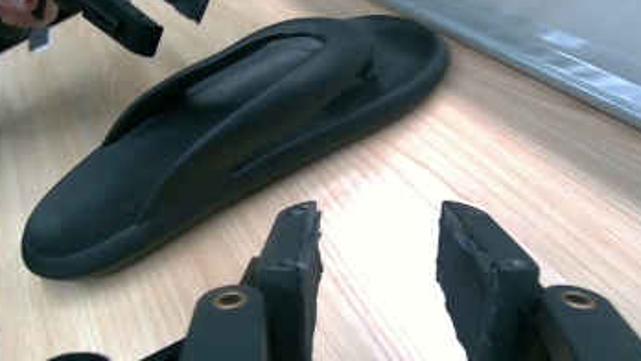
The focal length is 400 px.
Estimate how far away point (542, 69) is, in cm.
24.4
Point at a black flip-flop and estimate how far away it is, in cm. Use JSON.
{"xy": [317, 80], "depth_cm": 21.1}
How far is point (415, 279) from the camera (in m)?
0.195
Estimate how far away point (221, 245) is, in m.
0.229
